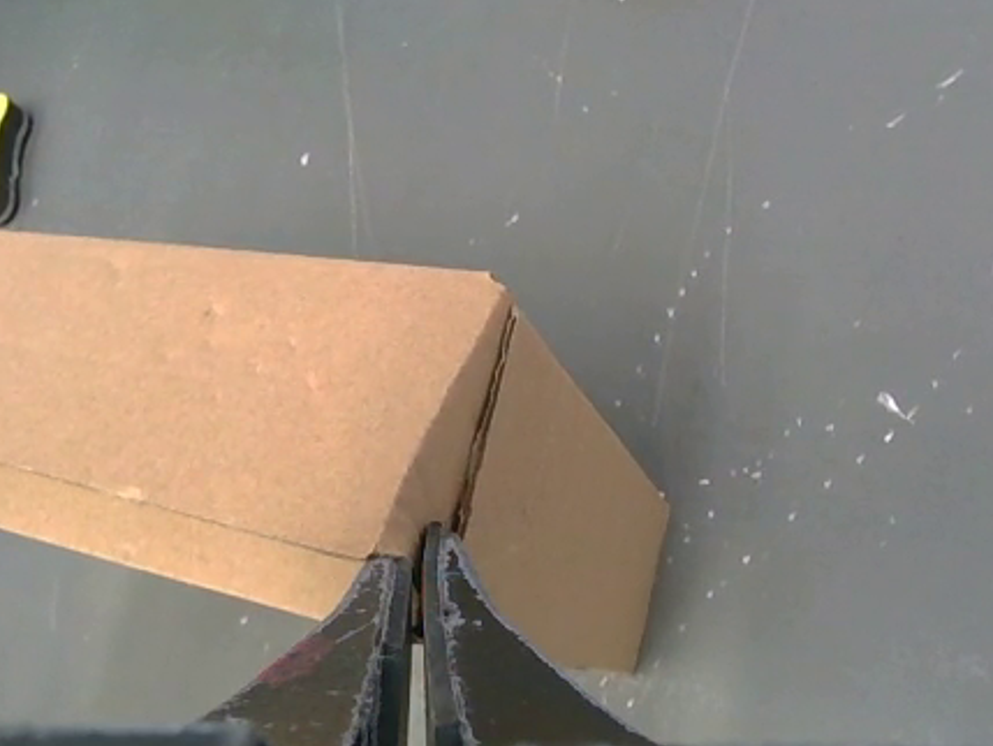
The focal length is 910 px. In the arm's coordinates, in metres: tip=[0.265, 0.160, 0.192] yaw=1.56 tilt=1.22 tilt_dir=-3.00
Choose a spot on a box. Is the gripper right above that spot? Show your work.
Box: at (241, 422)
Going straight down, the gripper lands at: (555, 608)
Gap right in the image ≈ -0.031 m
Gap up in the image ≈ 0.024 m
Image right, in the arm's axes = (cos(yaw), sin(yaw)) = (cos(1.56), sin(1.56)) = (0.011, 1.000)
Image up, in the arm's axes = (-sin(yaw), cos(yaw)) = (-1.000, 0.011)
Move = gap right * image right + gap up * image up = -0.031 * (0.011, 1.000) + 0.024 * (-1.000, 0.011) = (-0.024, -0.031) m
New position = tip + move = (0.265, 0.160) + (-0.024, -0.031) = (0.241, 0.129) m
Length of the move = sqrt((-0.024)^2 + (-0.031)^2) = 0.039 m
Lined up (within 0.02 m)? 0.039 >= 0.02, so no
